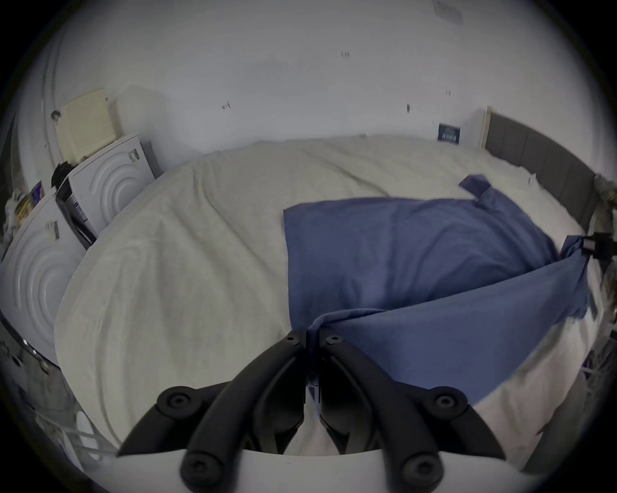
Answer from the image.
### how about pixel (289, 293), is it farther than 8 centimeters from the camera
yes

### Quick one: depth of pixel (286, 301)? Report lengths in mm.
195

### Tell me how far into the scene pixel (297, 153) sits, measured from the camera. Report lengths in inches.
22.7

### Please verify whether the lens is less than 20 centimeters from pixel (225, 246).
no

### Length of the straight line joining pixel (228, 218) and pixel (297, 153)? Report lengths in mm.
386

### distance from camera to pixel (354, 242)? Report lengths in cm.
24.2

